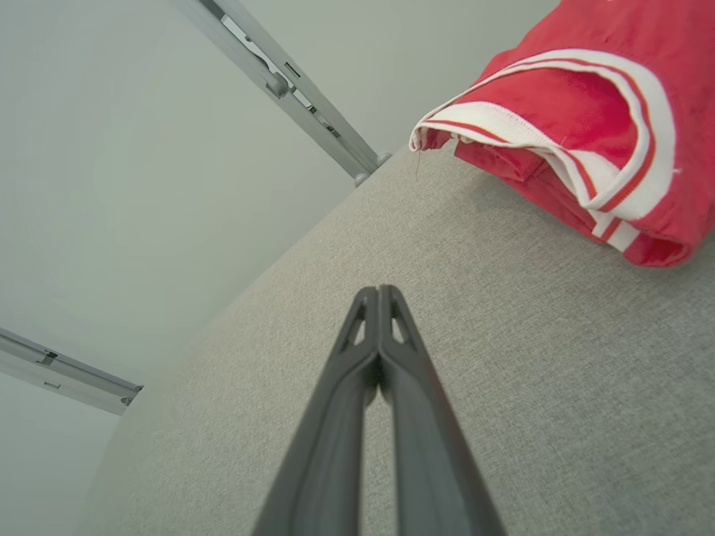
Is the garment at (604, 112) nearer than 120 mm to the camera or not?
no
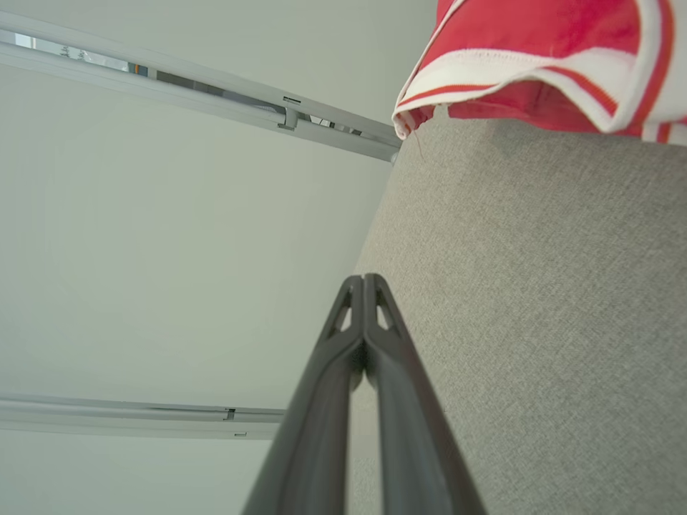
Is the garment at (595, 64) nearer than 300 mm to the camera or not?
yes
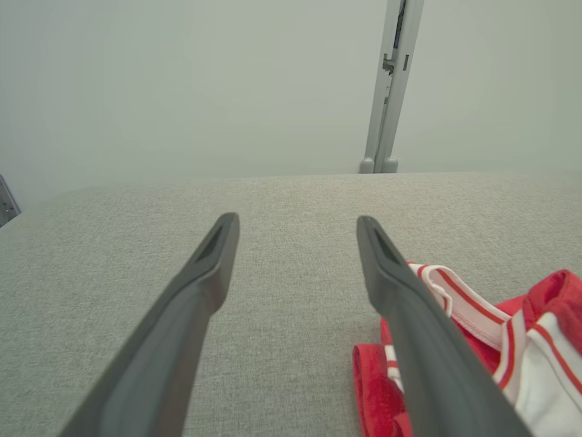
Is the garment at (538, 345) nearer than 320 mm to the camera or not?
yes
